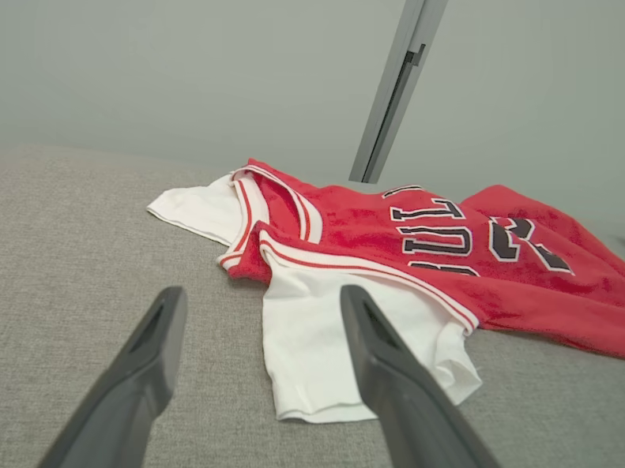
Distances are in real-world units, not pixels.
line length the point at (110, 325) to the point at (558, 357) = 28.8 cm
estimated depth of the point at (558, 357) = 26.9 cm
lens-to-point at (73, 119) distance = 64.6 cm
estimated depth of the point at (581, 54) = 75.9 cm
